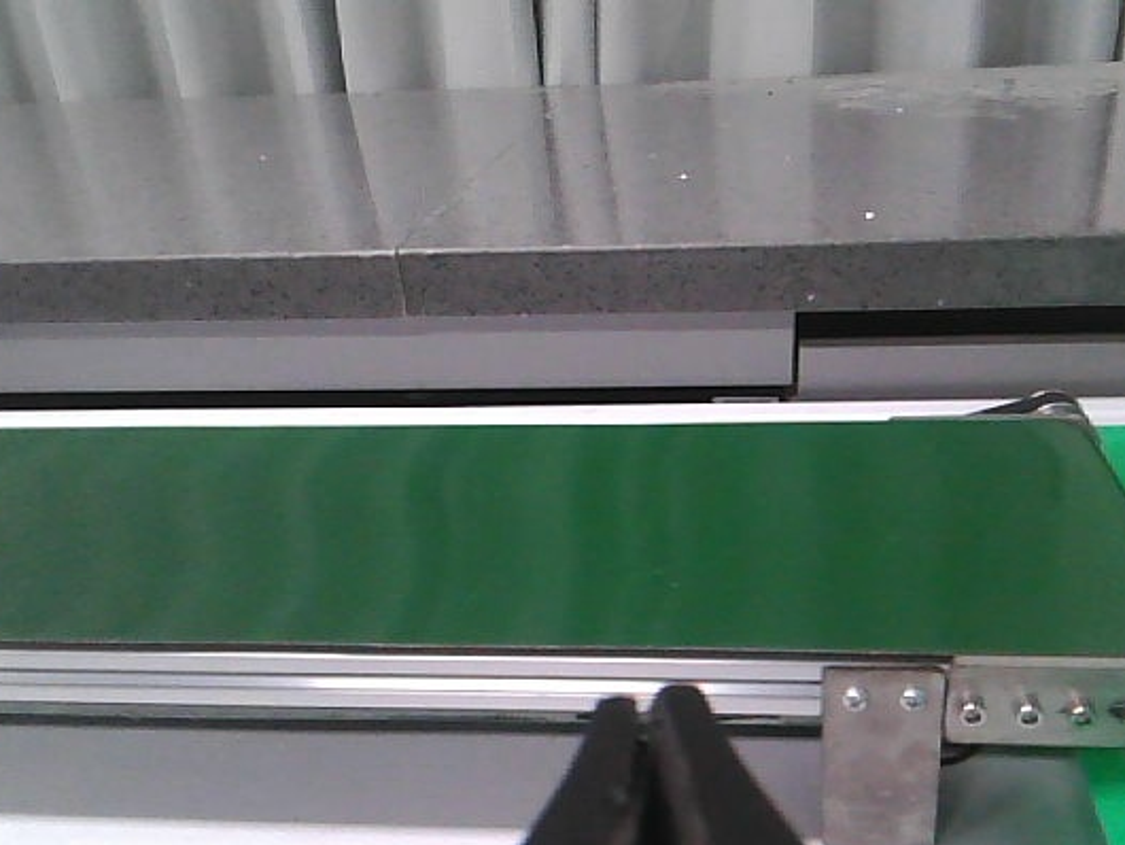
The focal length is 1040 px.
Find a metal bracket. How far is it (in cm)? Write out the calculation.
Pixel: (881, 712)
Opposite edges: (824, 757), (939, 757)
Apparent span = 939 - 824 = 115 px
Physical span ≈ 3.2 cm
Depth = focal length × physical span / apparent span = 1040 × 3.2 / 115 = 28.9 cm
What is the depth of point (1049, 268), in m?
0.554
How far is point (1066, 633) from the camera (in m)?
0.298
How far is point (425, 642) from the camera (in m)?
0.311
